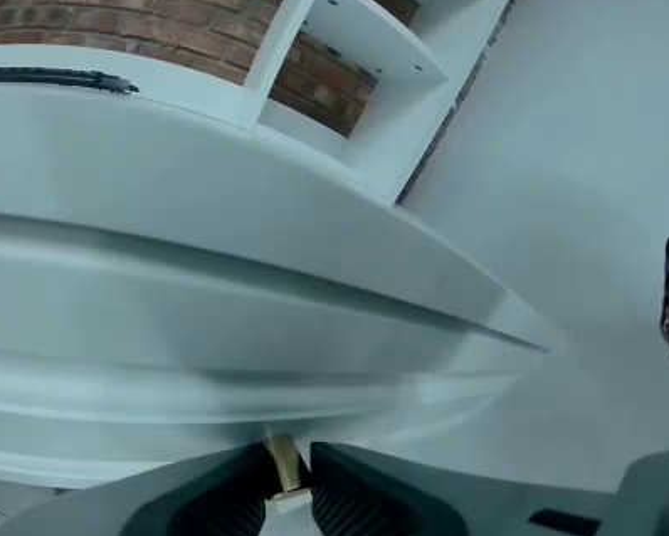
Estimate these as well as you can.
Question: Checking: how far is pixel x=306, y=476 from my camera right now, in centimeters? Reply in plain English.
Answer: Pixel x=306, y=476 lies at roughly 7.8 centimeters from the camera.

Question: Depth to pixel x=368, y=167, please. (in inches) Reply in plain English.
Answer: Pixel x=368, y=167 is at a depth of 21.2 inches.

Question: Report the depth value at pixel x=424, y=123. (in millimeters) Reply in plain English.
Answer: In camera coordinates, pixel x=424, y=123 has a depth of 447 millimeters.

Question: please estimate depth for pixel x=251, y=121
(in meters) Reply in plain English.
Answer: Pixel x=251, y=121 is at a depth of 0.318 meters.

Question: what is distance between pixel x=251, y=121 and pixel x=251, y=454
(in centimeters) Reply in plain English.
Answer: Straight-line distance, pixel x=251, y=121 to pixel x=251, y=454: 37.0 centimeters.

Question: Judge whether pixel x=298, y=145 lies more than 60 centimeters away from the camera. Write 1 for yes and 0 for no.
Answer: 0

